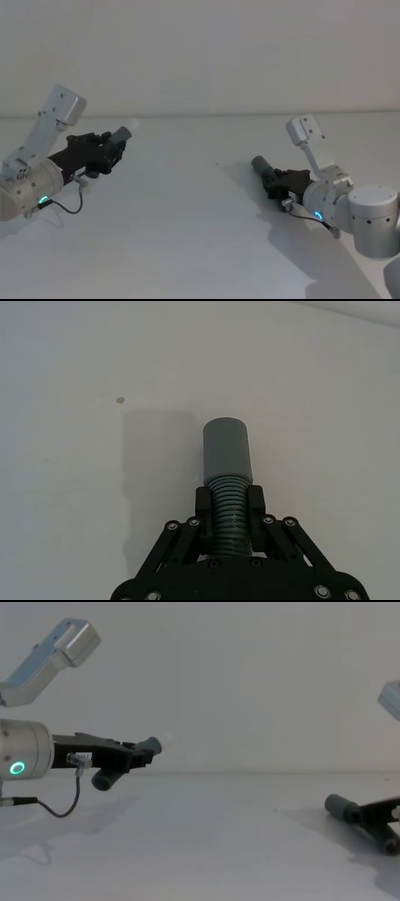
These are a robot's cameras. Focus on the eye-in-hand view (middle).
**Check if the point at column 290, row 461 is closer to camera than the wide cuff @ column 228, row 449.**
no

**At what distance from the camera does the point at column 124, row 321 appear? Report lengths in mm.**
260 millimetres

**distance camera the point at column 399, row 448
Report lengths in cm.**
23 centimetres

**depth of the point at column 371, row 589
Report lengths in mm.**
180 millimetres

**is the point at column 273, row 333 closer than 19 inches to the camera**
yes

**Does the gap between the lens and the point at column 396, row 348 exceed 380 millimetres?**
no

